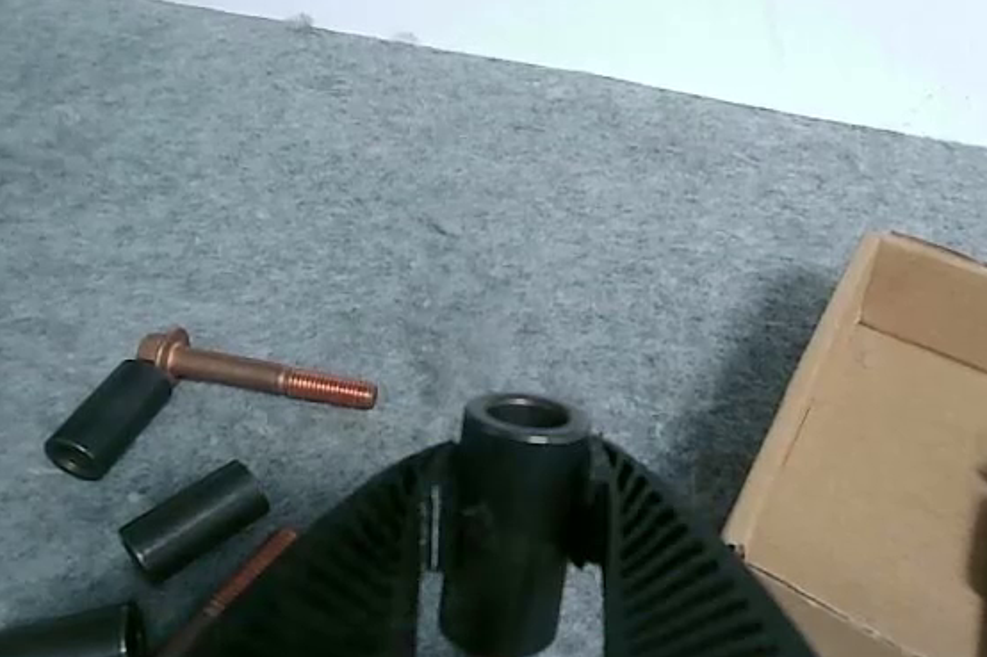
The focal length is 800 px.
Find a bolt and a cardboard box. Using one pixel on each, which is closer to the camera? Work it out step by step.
Bolt: at (168, 349), depth ≈ 25.4 cm
Cardboard box: at (948, 367), depth ≈ 29.9 cm
Comparison: 25.4 < 29.9
Closer: bolt
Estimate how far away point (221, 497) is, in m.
0.215
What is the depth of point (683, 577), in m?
0.097
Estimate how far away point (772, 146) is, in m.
0.414
